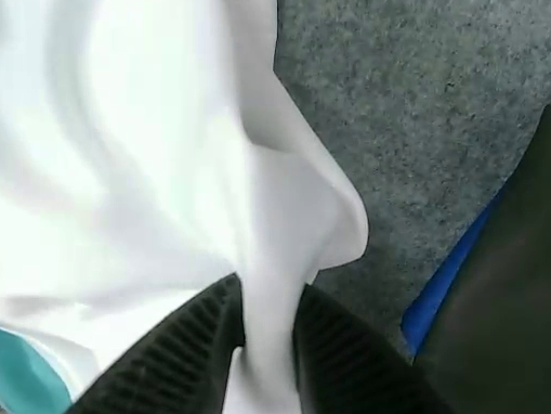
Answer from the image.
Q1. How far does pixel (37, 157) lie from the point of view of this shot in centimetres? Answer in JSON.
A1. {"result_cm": 18.5}

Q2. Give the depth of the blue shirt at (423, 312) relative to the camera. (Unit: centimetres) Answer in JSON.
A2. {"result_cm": 20.1}

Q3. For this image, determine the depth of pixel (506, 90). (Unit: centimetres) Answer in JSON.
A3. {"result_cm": 19.0}

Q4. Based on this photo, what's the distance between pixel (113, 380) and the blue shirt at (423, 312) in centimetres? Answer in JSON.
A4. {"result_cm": 14.3}

